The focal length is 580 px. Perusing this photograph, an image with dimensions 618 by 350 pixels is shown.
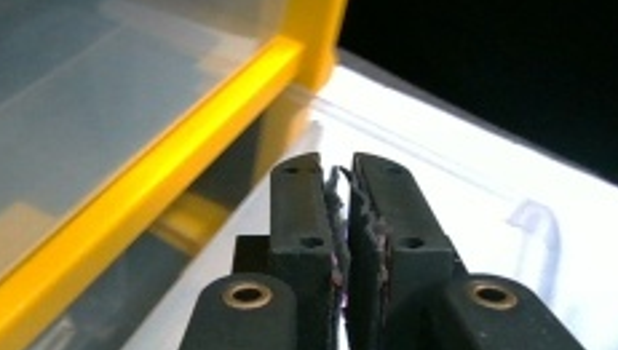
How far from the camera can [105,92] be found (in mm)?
105

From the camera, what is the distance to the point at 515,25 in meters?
0.925

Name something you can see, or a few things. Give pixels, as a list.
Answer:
- clear drawer lip (533, 228)

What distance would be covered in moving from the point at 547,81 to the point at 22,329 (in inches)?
37.89

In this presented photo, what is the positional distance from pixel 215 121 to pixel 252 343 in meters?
0.085

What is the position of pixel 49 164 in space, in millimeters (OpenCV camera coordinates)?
(-45, -2, 98)

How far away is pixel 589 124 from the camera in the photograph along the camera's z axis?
0.944 metres

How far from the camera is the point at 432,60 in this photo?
1042 millimetres

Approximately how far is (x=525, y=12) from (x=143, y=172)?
2.947 ft

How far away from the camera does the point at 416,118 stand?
0.521 m

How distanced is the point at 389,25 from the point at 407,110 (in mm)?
568

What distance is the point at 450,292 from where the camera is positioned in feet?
0.241

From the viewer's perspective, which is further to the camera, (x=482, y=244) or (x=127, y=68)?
(x=482, y=244)

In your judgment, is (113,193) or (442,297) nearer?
(442,297)

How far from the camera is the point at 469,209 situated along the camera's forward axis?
0.176 metres

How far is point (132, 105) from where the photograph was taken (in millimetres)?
114

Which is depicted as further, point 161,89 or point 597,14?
point 597,14

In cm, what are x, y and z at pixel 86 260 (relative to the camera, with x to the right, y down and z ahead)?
(-4.2, 1.6, 10.8)
